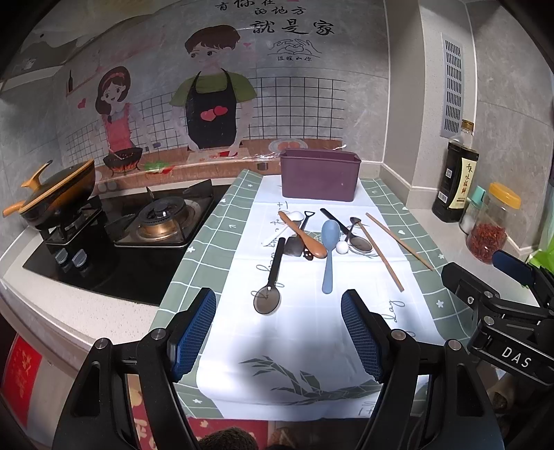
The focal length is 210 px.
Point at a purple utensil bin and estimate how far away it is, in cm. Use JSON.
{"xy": [320, 175], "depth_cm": 47.4}
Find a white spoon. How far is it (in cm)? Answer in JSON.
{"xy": [294, 217], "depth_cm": 43.8}
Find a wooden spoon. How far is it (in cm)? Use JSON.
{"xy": [305, 235], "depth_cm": 37.3}
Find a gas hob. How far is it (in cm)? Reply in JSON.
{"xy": [163, 222], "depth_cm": 39.1}
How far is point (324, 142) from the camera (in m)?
0.60
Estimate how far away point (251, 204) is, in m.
0.49
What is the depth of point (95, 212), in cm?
50.4
